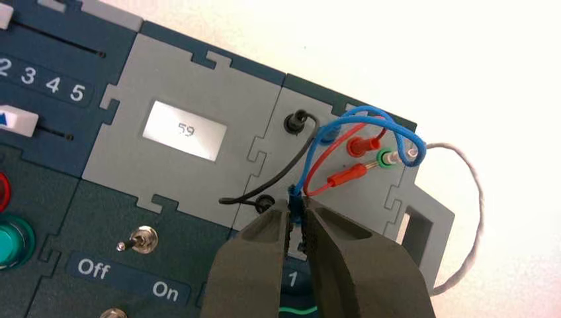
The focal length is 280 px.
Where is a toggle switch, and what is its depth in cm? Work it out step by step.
Pixel: (142, 240)
Opposite edges: (137, 228), (137, 252)
Apparent size = 252 - 228 = 24 px
Actual size: about 1.4 cm
Depth = focal length * actual size / apparent size = 280 * 1.4 / 24 = 16.3 cm
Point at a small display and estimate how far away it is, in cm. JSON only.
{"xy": [185, 130], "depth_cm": 18.5}
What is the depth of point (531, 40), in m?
0.31
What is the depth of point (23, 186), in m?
0.17
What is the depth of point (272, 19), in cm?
28.1
